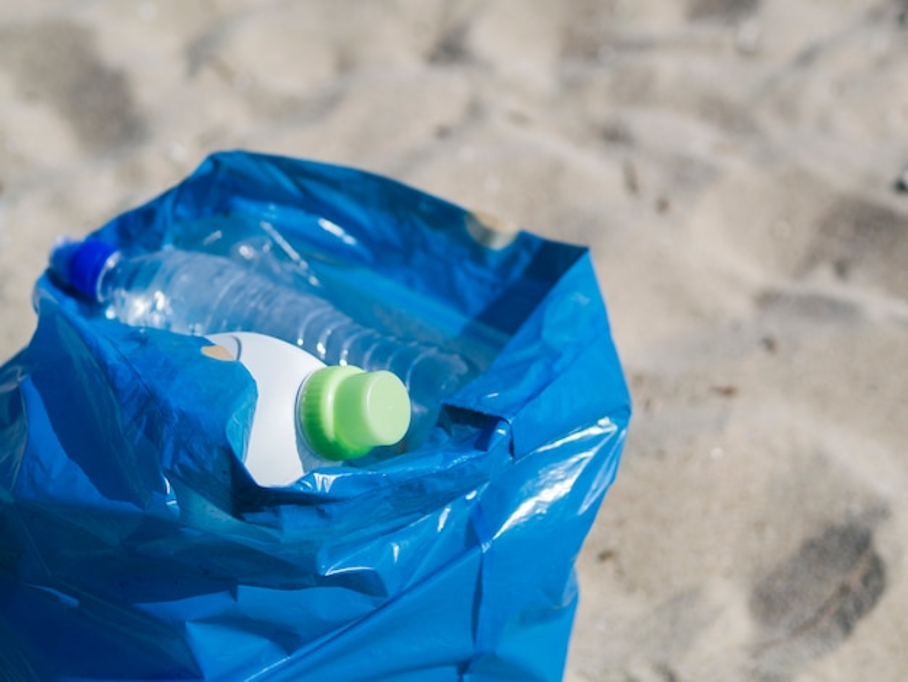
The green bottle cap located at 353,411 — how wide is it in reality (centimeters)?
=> 4.0 centimeters.
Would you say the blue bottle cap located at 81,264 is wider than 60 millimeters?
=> No.
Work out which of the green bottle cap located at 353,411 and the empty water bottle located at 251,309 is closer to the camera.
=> The green bottle cap.
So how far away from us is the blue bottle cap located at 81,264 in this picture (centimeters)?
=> 68.6 centimeters.
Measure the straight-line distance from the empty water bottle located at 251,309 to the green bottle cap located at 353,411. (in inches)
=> 5.4 inches.
